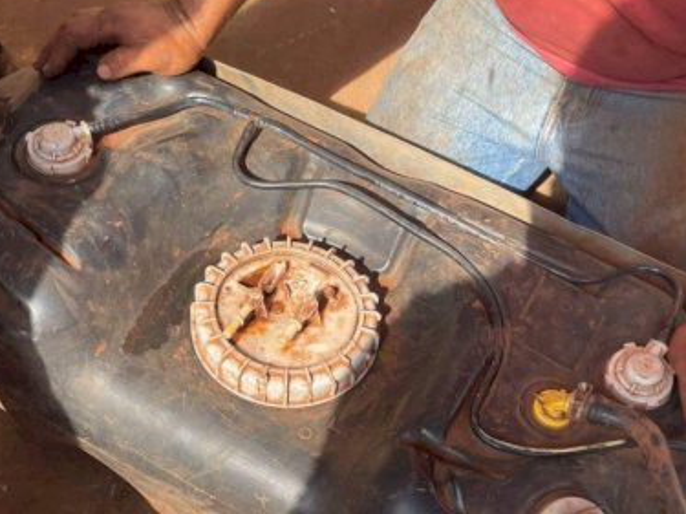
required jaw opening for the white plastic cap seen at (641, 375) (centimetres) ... 5
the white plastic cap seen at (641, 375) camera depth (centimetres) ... 122
